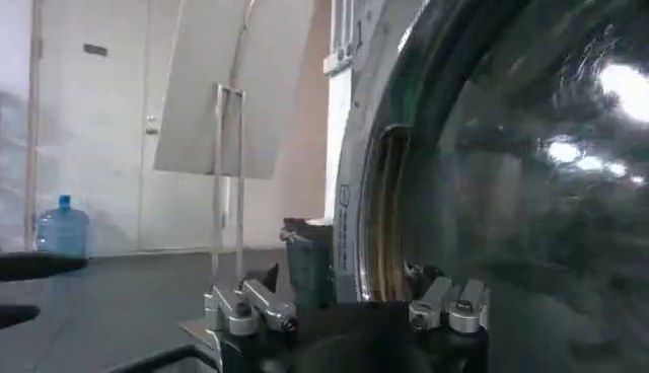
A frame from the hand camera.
Question: What's the distance from my viewpoint to the spot at (229, 225), in metres? Leave out the unit.
Answer: 1.90

Question: How far into the scene is the spot at (241, 149), counting from the camera, in metres? Leave out the unit.
Answer: 1.01

Question: Can you tell how far the spot at (13, 222) is from the camera, in metres? Leave out the unit.
Answer: 1.56

Question: Let me know whether the spot at (43, 25) is farther from the camera than 0.8 m. Write 1 for yes and 0 for no.
Answer: 1

Question: Who's closer to the camera, the spot at (104, 228) or the spot at (192, 83)?
Answer: spot at (192, 83)

